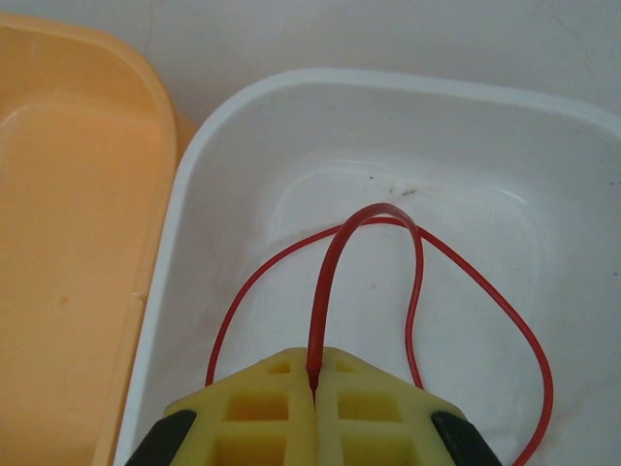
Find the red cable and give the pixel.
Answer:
(330, 262)

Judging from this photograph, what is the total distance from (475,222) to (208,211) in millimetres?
117

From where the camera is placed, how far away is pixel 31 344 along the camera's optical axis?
206 mm

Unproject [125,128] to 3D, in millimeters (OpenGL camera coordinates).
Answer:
(-97, 55, -200)

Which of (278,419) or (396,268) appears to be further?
(396,268)

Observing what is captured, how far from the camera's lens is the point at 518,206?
0.165m

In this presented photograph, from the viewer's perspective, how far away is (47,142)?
210 mm

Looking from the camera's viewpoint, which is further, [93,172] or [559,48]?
[93,172]

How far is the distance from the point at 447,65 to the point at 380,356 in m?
0.141

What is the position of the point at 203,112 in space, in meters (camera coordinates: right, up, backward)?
(-0.056, 0.064, -0.202)

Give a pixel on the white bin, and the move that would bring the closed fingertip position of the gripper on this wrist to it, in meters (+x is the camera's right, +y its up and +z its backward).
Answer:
[291, 107], offset (-0.007, 0.079, -0.043)

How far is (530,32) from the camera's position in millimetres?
176

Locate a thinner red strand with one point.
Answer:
(524, 330)

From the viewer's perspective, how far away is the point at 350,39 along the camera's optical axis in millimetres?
190

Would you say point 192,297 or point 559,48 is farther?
point 559,48

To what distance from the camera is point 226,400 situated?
0.222 ft

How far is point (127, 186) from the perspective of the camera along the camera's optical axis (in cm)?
20.0

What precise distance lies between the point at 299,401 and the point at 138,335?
0.085m

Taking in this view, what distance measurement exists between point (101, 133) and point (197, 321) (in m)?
0.120

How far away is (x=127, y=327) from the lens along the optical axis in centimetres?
13.0
